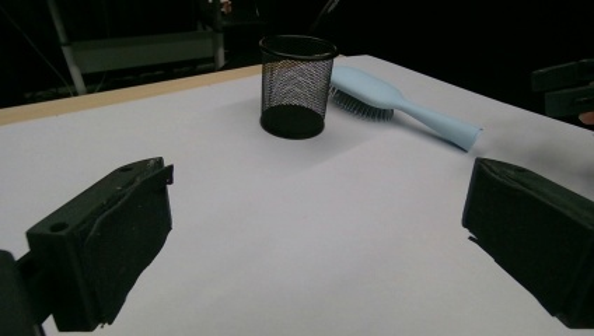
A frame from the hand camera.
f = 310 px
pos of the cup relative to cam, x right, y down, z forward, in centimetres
(0.9, -7.3, 34.0)
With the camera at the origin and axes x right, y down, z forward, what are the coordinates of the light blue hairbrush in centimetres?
(9.2, -9.6, 40.4)
